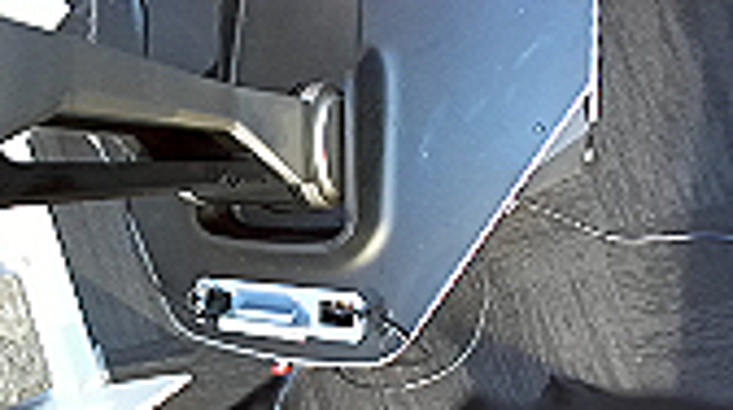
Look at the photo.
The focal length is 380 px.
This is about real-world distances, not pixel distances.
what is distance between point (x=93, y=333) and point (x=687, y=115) Just about 139.7 centimetres.
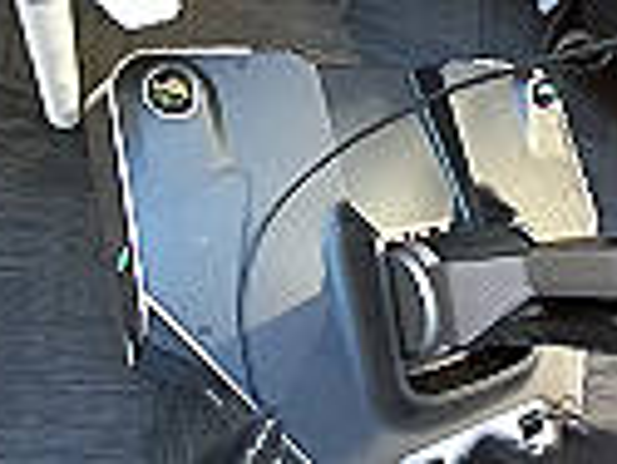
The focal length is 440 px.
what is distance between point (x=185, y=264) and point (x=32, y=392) Just about 38.1 centimetres.
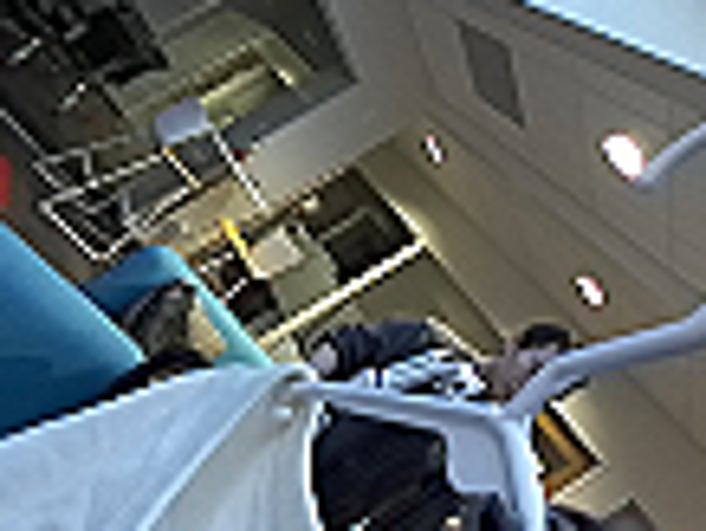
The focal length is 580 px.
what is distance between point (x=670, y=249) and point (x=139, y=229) Just about 315.1 centimetres.
